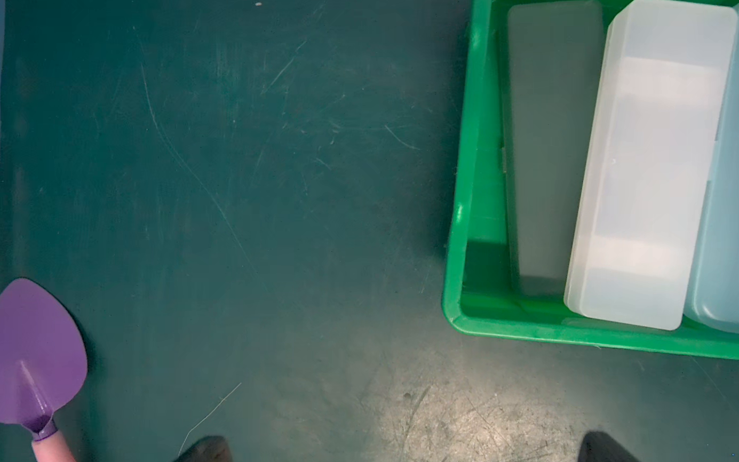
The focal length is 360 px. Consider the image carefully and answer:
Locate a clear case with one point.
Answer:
(650,167)

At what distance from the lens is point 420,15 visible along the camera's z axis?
272mm

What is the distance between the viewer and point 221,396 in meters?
0.311

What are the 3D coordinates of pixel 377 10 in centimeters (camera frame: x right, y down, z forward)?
(0.7, -15.9, 27.5)

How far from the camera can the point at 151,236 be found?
306 millimetres

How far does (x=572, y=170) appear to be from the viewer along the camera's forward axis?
0.810ft

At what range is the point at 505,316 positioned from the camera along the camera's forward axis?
0.769 ft

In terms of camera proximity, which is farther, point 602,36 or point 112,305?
point 112,305

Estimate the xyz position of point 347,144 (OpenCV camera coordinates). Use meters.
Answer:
(-0.016, -0.064, 0.285)

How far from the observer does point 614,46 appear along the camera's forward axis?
0.223m

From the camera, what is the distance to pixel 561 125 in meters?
0.245

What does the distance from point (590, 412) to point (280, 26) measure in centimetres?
38.5

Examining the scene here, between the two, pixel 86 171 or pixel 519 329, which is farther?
pixel 86 171

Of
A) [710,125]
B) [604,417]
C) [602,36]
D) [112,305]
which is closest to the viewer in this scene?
[710,125]

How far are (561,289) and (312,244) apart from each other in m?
0.194

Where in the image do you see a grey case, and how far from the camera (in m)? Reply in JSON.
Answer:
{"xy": [545, 139], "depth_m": 0.247}

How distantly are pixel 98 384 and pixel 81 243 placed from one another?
0.109 meters

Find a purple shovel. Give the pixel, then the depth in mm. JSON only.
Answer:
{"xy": [31, 355], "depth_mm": 306}

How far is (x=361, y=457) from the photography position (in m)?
0.304

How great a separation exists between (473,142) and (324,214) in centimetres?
13.0
